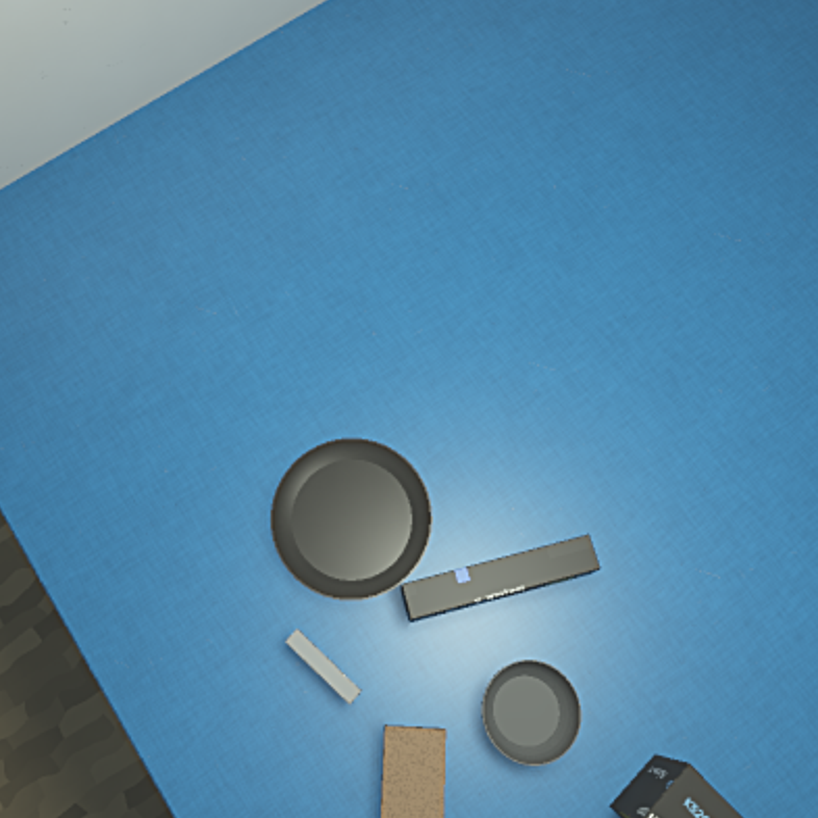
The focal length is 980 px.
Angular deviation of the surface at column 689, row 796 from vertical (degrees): 90 deg
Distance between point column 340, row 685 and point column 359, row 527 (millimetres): 130 millimeters
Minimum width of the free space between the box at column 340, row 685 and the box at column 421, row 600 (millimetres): 65 millimeters
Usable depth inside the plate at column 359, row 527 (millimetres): 8 millimeters
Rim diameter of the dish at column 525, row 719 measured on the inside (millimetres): 75 millimeters
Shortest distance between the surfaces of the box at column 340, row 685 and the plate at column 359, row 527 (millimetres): 32 millimeters
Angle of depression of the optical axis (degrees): 75 deg
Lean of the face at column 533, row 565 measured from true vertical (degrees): 90 deg
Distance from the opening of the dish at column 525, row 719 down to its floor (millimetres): 30 millimeters
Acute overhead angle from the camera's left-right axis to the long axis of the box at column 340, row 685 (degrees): 41 deg
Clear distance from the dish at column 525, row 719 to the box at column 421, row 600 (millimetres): 50 millimeters
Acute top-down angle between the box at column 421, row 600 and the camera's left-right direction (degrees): 15 deg
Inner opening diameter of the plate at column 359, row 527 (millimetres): 135 millimeters
